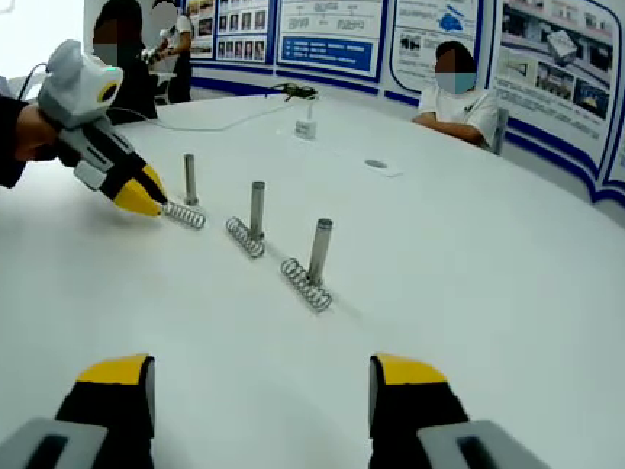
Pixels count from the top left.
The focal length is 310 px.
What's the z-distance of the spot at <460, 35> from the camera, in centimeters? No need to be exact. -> Maybe 158 cm.
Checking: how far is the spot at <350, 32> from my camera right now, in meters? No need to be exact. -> About 2.10 m.
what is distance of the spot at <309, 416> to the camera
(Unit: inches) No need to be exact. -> Looks like 6 in.
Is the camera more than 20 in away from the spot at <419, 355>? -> no
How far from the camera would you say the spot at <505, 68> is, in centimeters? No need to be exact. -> It's 148 cm away.
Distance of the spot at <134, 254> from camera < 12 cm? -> no
